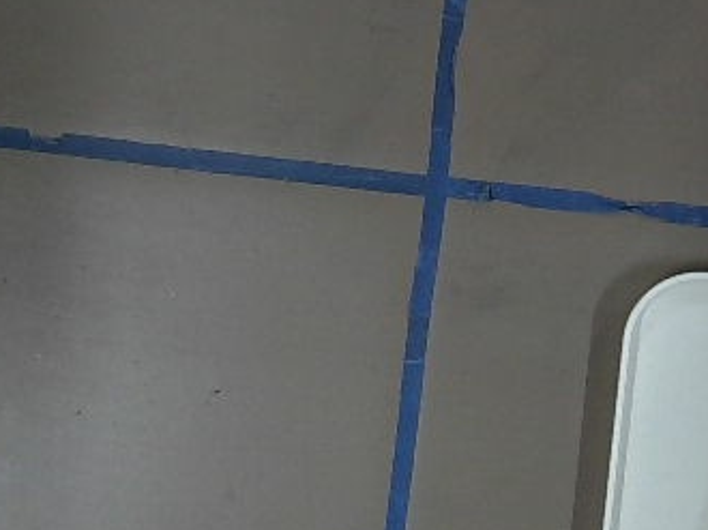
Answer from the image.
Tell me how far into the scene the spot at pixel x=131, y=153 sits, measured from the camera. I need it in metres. ~0.477 metres
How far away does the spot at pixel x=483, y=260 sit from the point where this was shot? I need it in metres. ~0.472 metres
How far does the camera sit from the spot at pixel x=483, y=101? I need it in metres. ~0.465 metres
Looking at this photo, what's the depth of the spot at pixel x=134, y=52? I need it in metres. ~0.472 metres
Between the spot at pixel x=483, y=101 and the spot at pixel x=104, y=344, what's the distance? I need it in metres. ~0.214 metres
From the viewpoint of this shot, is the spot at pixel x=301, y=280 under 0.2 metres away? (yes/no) no
